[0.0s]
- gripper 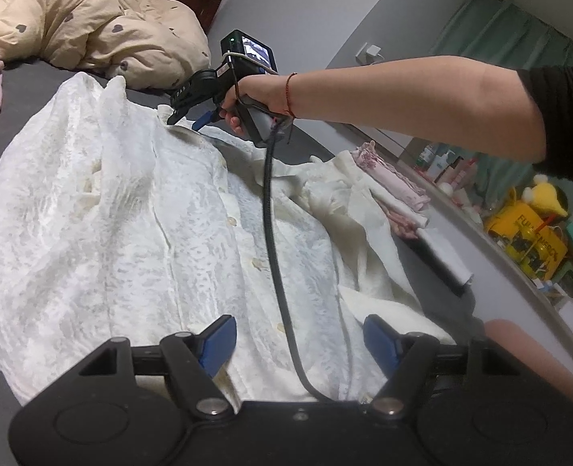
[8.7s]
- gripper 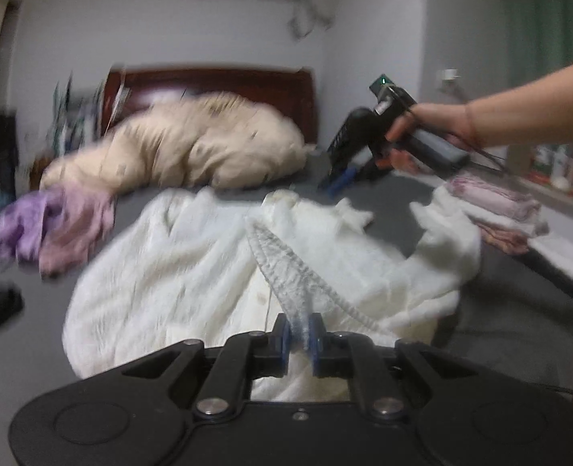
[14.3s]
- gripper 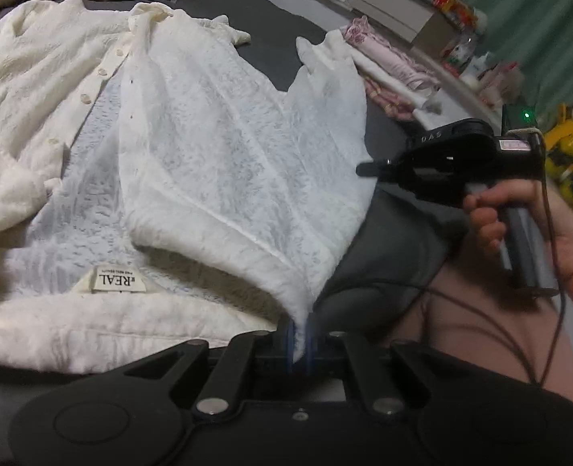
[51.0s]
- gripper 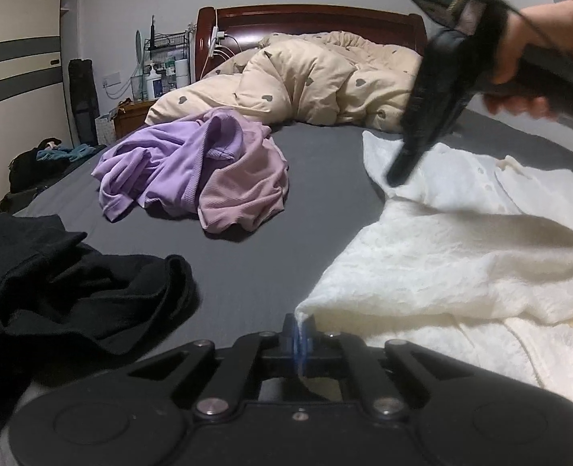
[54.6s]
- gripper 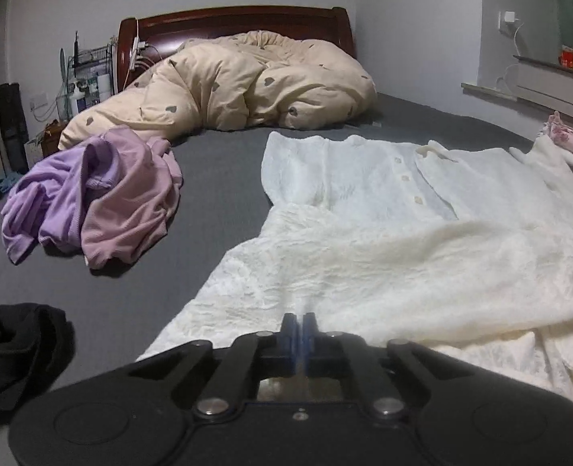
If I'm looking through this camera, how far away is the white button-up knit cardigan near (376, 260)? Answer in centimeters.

18 cm

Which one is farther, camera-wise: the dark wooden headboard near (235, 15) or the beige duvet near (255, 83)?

the dark wooden headboard

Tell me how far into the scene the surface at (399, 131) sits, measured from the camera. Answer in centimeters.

67 cm

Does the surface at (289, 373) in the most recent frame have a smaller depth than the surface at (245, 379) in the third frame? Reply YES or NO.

NO

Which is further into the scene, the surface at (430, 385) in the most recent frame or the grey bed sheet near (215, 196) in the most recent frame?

the grey bed sheet near (215, 196) in the most recent frame

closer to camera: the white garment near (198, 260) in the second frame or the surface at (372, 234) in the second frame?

the white garment near (198, 260) in the second frame

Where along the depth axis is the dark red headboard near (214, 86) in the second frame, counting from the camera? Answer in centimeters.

183 cm

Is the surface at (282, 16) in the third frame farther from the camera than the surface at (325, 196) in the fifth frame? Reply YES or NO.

YES

